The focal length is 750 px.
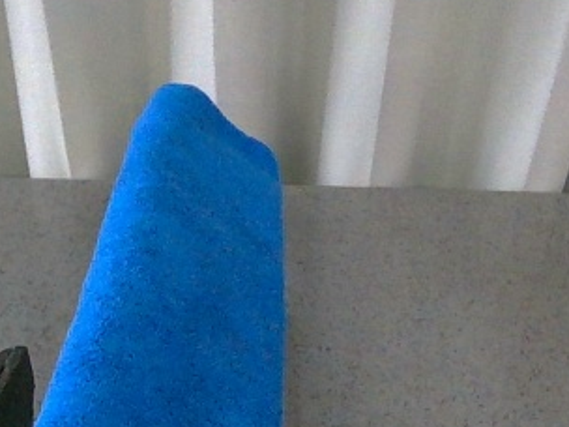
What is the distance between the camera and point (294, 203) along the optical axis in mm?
686

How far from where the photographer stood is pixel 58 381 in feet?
0.95

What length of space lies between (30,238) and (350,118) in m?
0.29

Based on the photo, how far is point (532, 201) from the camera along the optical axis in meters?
0.72

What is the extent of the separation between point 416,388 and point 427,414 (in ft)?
0.07

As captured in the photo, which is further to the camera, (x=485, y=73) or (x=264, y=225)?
(x=485, y=73)

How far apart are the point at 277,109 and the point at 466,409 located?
0.33 m

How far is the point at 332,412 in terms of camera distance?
459 millimetres

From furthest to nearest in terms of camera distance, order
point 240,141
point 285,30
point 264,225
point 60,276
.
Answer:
point 285,30, point 60,276, point 240,141, point 264,225

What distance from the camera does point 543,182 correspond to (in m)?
0.70

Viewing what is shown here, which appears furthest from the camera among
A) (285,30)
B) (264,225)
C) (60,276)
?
(285,30)

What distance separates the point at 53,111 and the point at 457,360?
0.39 metres

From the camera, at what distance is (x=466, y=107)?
0.69 m

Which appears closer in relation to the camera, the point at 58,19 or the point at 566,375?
the point at 566,375

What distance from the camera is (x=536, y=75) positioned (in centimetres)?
64.8

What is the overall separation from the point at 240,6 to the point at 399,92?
0.509 feet

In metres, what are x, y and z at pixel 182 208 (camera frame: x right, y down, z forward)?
(-0.055, -0.002, 0.399)

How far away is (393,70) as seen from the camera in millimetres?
638

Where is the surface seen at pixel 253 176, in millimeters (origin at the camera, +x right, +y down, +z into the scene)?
(-19, -22, 456)

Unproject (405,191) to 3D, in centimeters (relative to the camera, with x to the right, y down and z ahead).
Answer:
(11.5, -2.0, 71.8)

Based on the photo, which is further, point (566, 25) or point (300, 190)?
point (300, 190)

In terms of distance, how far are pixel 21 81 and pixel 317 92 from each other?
25.7 centimetres

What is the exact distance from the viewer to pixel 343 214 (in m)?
0.67
